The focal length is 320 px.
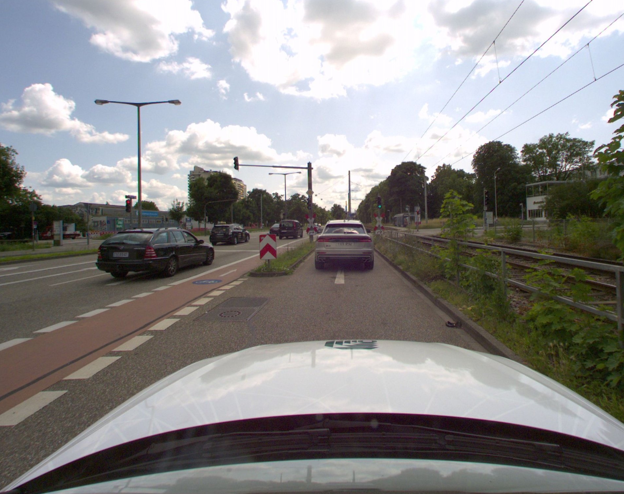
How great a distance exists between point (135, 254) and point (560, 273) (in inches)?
343

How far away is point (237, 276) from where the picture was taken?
383 inches

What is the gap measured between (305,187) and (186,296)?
15.8 m

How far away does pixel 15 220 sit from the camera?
58.3 meters

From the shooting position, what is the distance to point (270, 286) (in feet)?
26.1

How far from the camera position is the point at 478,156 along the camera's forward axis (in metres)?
65.3

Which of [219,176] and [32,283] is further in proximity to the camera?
[219,176]

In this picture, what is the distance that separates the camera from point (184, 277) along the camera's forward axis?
9.86 meters

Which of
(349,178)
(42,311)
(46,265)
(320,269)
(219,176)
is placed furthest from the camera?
(219,176)

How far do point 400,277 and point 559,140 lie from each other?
79.0 meters

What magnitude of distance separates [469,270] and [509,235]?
16033mm

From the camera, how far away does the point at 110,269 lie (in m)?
8.76

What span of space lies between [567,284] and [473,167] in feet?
248

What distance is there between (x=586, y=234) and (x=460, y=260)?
929 centimetres

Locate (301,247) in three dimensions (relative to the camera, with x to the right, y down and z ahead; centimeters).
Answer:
(-45, -2, 1764)

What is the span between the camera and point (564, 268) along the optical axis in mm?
3188

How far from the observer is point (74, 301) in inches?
278

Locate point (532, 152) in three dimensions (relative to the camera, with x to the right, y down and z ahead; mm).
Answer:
(47330, -19851, 62157)

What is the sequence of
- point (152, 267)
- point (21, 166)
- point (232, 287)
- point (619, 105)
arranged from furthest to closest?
point (21, 166), point (152, 267), point (232, 287), point (619, 105)

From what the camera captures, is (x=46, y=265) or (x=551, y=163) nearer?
(x=46, y=265)

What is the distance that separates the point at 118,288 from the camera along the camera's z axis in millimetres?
8365

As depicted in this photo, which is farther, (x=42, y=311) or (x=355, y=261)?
(x=355, y=261)

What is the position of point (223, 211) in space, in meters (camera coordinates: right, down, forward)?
(-16.45, -6.80, 62.39)
